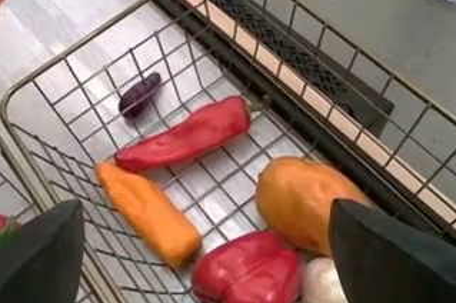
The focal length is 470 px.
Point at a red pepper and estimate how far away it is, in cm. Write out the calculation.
Pixel: (185, 136)
Endpoints: (129, 170), (248, 106)
Size in pixels = √((248 − 129)² + (170 − 106)²) = 135 px
Actual size ≈ 11.6 cm
Distance = focal length × actual size / size in pixels = 470 × 11.6 / 135 = 40.4 cm
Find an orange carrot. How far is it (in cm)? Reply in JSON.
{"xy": [147, 215], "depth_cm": 38.1}
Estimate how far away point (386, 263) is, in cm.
8.7
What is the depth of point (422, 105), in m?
1.30
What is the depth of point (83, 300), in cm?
38.8
